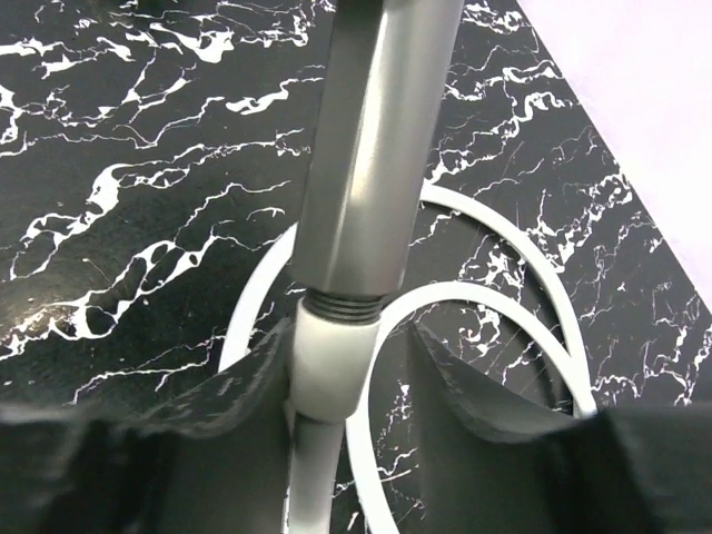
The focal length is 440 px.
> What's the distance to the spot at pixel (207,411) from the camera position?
Estimated at 7.5 cm.
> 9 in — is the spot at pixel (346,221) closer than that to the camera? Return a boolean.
True
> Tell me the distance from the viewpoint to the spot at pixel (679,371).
Maybe 46.5 cm.
